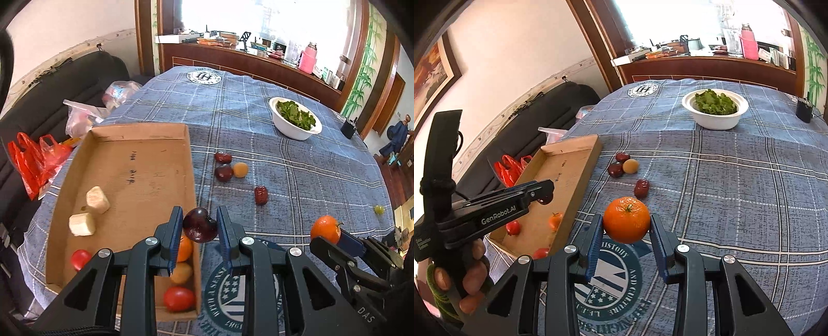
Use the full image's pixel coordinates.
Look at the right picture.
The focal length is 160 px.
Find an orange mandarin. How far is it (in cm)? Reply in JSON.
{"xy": [626, 219], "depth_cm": 10.4}
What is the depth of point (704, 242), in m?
0.16
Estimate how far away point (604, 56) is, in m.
1.12
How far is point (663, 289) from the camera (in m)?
0.14
